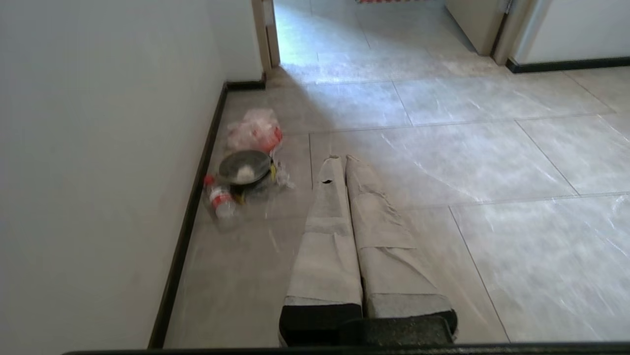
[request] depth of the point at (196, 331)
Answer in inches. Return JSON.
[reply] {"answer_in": 29.2}
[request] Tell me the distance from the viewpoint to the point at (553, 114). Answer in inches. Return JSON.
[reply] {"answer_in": 50.7}
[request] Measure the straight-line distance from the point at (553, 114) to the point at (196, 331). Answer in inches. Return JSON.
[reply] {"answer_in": 59.0}
